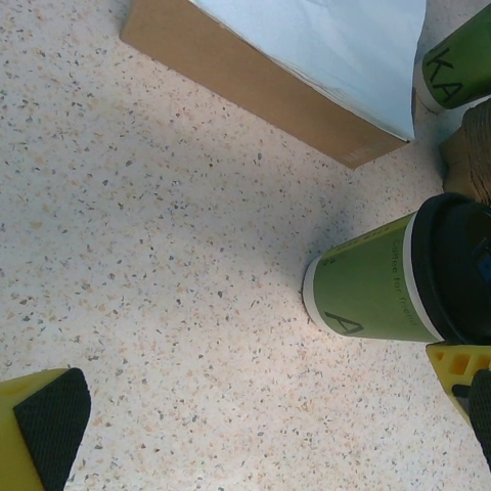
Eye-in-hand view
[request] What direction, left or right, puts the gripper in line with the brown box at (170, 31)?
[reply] Left
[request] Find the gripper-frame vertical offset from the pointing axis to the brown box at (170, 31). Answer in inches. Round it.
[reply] Up 3 inches
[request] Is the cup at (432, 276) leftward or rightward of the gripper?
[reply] Right
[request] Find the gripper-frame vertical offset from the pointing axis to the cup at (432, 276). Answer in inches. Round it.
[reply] Down 1 inch
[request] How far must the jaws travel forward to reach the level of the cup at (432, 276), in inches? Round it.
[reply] 4 inches
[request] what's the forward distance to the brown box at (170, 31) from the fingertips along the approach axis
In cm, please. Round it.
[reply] 19 centimeters
